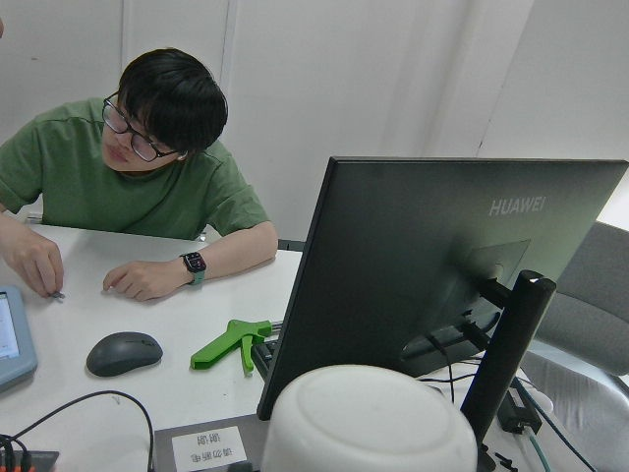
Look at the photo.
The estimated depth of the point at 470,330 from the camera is 61.8 cm.
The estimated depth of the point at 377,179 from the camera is 38.2 cm.
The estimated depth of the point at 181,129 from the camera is 75.5 cm.
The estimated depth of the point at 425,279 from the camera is 49.4 cm.
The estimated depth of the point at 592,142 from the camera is 174.5 cm.
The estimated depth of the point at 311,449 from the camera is 11.3 cm.
